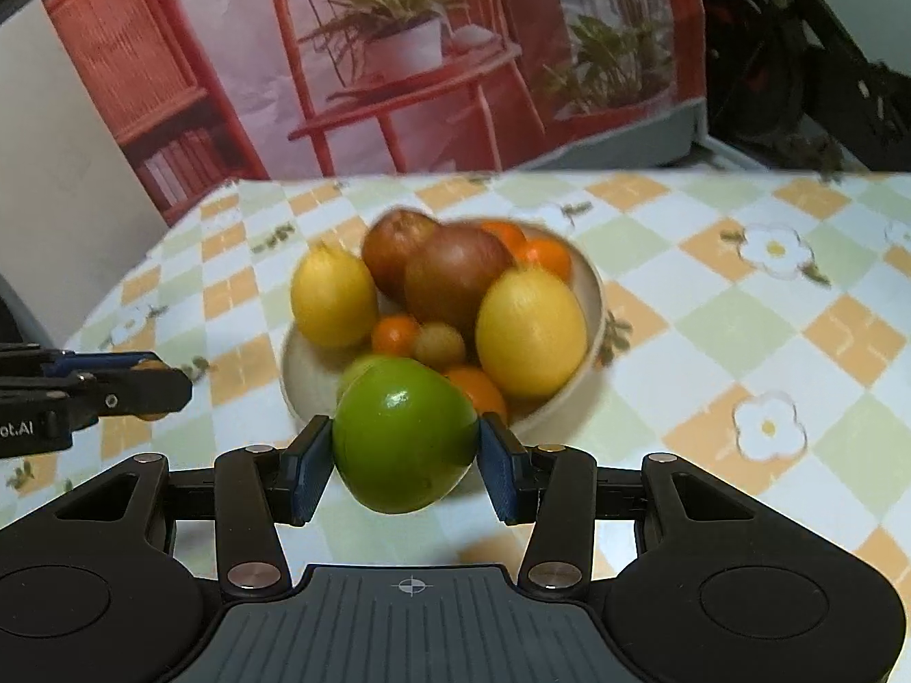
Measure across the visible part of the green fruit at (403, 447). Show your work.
Physical size ≈ 4.3 cm
Endpoints: (398, 514), (410, 358)
Size in the image = √((410 - 398)² + (514 - 358)²) = 156 px
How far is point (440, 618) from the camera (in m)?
0.051
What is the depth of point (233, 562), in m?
0.060
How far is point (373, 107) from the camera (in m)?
0.878
